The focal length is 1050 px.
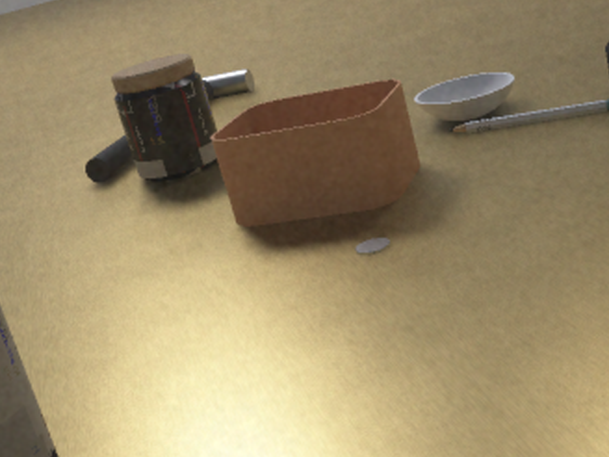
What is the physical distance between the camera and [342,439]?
447 mm

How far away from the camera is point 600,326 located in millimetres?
478

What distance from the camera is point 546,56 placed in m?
1.02

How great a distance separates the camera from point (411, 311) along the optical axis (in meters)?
0.55

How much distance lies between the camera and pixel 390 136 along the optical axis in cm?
72.4

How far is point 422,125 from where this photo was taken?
896 millimetres

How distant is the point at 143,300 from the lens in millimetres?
671

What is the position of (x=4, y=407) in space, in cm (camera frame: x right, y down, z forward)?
(-12.4, 7.4, 44.6)

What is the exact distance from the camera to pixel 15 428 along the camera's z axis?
0.45 m

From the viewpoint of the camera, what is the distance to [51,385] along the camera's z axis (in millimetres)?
583
